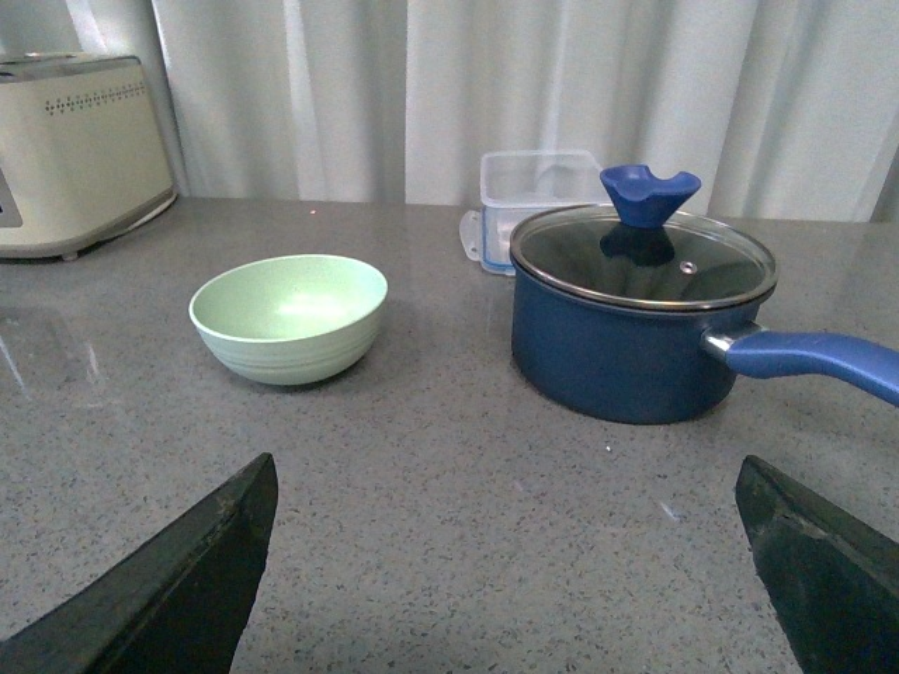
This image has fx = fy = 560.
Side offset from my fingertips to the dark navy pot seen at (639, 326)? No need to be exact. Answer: 9 cm to the right
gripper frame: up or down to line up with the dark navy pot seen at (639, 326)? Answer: down
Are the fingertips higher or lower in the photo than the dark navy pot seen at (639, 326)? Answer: lower
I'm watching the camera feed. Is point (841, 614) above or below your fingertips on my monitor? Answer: below
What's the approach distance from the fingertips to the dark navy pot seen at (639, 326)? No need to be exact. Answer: 19 cm
